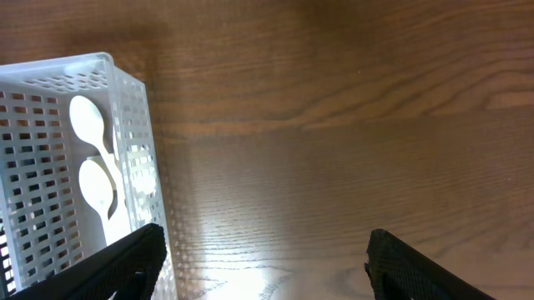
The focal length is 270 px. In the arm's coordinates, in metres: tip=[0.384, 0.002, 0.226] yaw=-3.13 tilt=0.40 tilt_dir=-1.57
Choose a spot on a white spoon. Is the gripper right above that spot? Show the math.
White spoon: at (95, 184)
Where the gripper would land: (264, 172)
Gap right in the picture ≈ -0.200 m
Gap up in the picture ≈ -0.015 m
Picture right, in the arm's axes = (cos(yaw), sin(yaw)) = (cos(-3.13), sin(-3.13)) = (-1.000, -0.012)
Picture up, in the arm's axes = (-sin(yaw), cos(yaw)) = (0.012, -1.000)
Move = gap right * picture right + gap up * picture up = -0.200 * (-1.000, -0.012) + (-0.015) * (0.012, -1.000) = (0.200, 0.017) m
New position = tip + move = (0.384, 0.002) + (0.200, 0.017) = (0.584, 0.019) m
Distance to move = sqrt(0.200^2 + 0.017^2) = 0.201 m
Lined up (within 0.02 m)? 0.201 >= 0.02, so no
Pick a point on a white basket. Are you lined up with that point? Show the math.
White basket: at (52, 225)
Where the gripper would land: (264, 172)
Gap right in the picture ≈ -0.233 m
Gap up in the picture ≈ -0.056 m
Picture right, in the arm's axes = (cos(yaw), sin(yaw)) = (cos(-3.13), sin(-3.13)) = (-1.000, -0.012)
Picture up, in the arm's axes = (-sin(yaw), cos(yaw)) = (0.012, -1.000)
Move = gap right * picture right + gap up * picture up = -0.233 * (-1.000, -0.012) + (-0.056) * (0.012, -1.000) = (0.232, 0.059) m
New position = tip + move = (0.384, 0.002) + (0.232, 0.059) = (0.616, 0.061) m
Distance to move = sqrt(0.232^2 + 0.059^2) = 0.239 m
Lined up (within 0.02 m)? 0.239 >= 0.02, so no
